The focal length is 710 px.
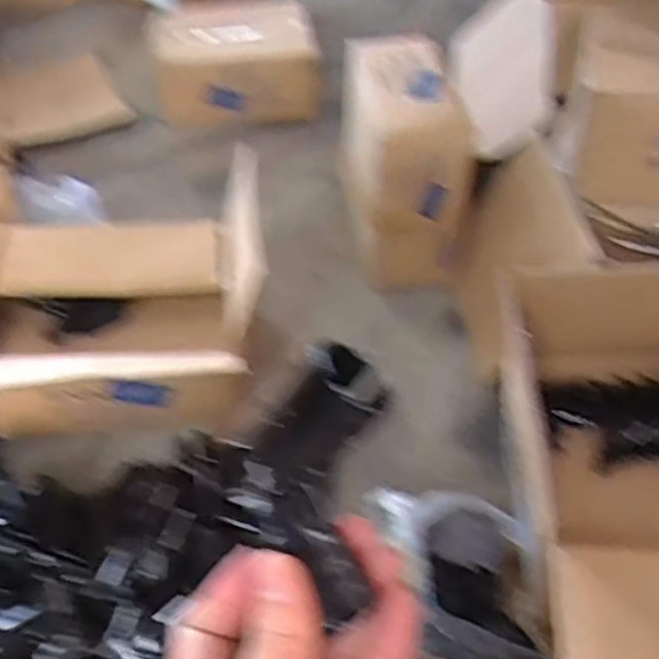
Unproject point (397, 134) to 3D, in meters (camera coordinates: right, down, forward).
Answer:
(0.096, -0.276, 1.006)

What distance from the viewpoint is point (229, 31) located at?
158.1 cm

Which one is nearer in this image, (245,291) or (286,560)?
(286,560)

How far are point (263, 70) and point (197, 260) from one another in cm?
72.5

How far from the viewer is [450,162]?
102.9cm

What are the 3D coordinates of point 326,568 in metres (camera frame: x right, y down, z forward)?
(-0.001, 0.089, 0.263)

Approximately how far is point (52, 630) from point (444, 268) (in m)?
0.744

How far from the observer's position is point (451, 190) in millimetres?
1053

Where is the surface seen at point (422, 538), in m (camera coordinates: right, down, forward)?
(0.093, 0.210, 0.714)

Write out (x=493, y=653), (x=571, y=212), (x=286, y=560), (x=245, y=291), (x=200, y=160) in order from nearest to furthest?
(x=286, y=560) → (x=493, y=653) → (x=245, y=291) → (x=571, y=212) → (x=200, y=160)

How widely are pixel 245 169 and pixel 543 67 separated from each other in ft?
1.801

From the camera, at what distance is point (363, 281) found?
3.998ft

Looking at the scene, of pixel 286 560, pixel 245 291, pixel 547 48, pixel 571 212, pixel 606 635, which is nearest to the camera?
pixel 286 560

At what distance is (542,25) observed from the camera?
3.892 ft

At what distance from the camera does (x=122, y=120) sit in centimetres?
146.2

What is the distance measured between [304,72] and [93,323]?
83.0 centimetres

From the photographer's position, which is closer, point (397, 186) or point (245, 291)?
point (245, 291)

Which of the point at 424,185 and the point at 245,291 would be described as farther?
the point at 424,185

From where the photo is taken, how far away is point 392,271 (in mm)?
1147

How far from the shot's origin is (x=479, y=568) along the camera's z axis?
814 mm

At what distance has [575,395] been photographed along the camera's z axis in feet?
2.879

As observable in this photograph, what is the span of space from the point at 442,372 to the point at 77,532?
537mm

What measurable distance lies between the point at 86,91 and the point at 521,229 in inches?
41.05
